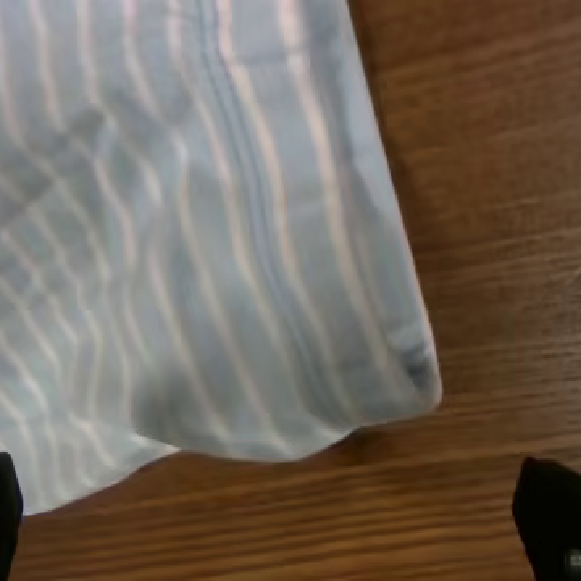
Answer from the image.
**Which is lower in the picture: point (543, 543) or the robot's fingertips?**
Point (543, 543).

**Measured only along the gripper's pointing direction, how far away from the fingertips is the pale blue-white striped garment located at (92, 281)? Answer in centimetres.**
5.0 centimeters.

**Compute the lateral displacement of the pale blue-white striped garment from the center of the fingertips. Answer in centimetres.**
Left: 4.8 centimeters.

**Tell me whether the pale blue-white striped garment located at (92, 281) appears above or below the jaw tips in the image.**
Above.

